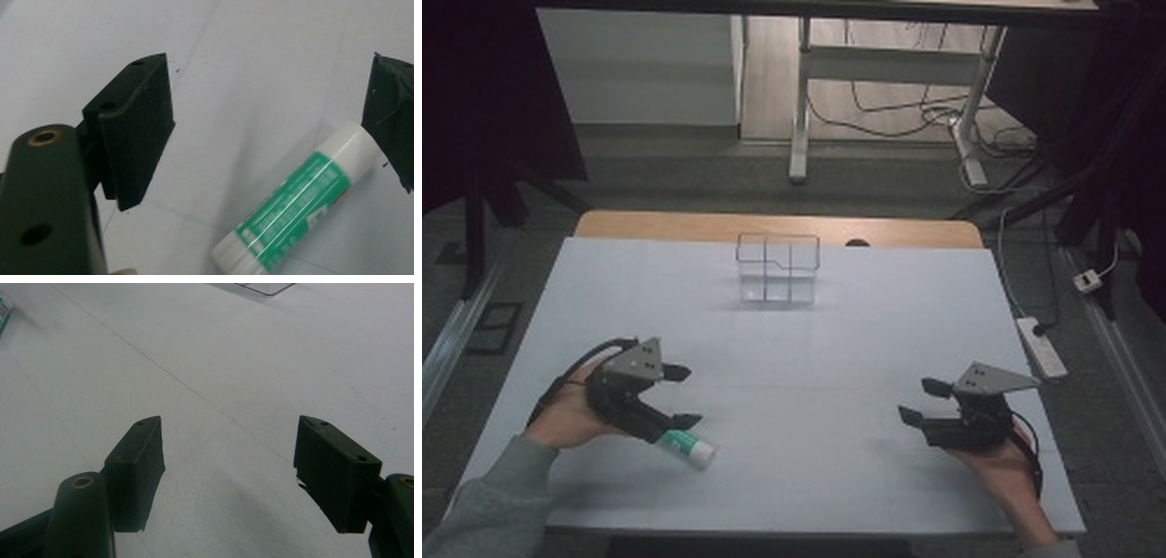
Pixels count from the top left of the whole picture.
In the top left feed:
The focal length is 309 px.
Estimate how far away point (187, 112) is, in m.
0.187
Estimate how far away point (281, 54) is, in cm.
20.3
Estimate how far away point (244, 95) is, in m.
0.191
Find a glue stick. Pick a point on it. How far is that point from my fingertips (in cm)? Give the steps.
Where the fingertips would meet: at (261, 91), depth ≈ 10.8 cm
Glue stick: at (295, 207), depth ≈ 13.9 cm
Forward = object depth - fingertip depth = 13.9 - 10.8 = 3.1 cm
Right of the fingertips ≈ 1.7 cm
Down from the fingertips ≈ 5.1 cm
Straight-line distance = √(forward² + right² + down²) = √(3.1² + 1.7² + 5.1²) = 6.2 cm
